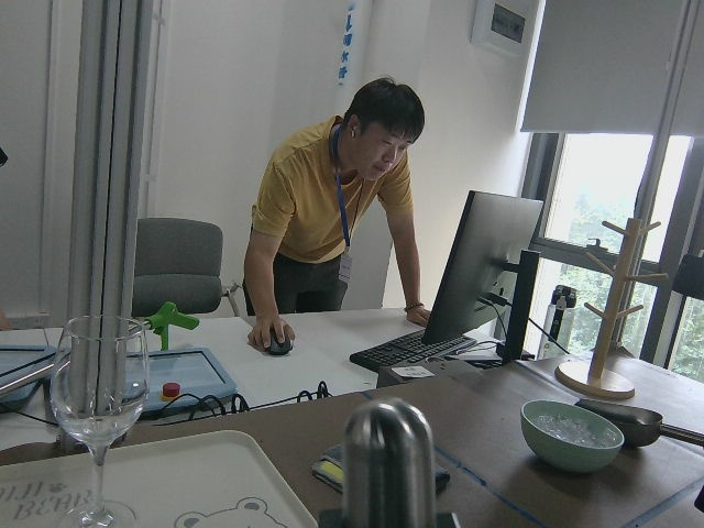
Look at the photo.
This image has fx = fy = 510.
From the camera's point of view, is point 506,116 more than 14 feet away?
no
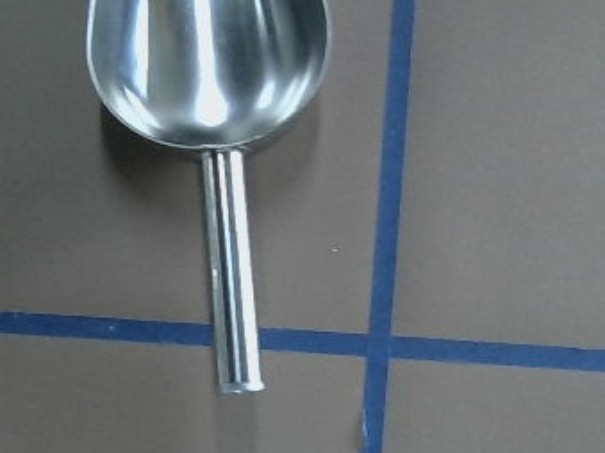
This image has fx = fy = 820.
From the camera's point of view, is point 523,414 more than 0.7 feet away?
yes
